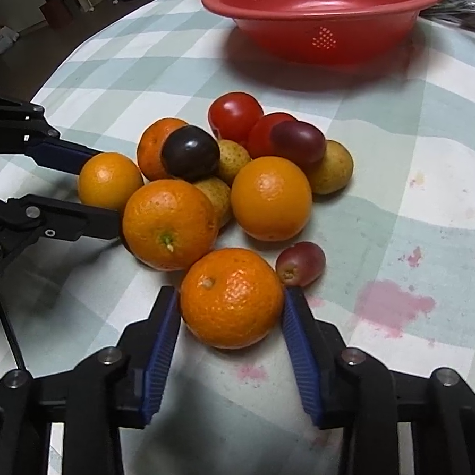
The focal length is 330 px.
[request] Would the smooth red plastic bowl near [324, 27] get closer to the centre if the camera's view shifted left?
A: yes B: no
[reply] B
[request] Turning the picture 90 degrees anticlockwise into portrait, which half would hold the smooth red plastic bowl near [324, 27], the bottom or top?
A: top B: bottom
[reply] A
